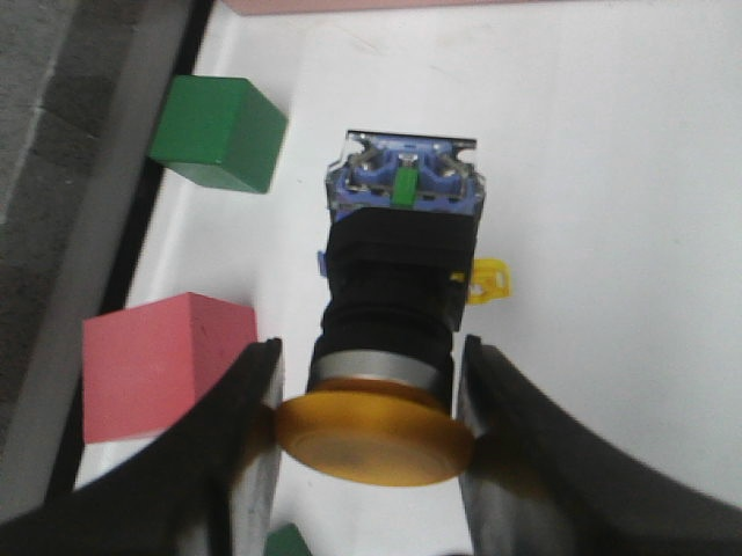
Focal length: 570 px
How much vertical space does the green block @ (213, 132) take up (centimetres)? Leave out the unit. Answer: 5.0
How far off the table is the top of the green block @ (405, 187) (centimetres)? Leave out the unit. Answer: 16.0
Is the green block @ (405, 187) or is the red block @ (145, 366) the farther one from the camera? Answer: red block
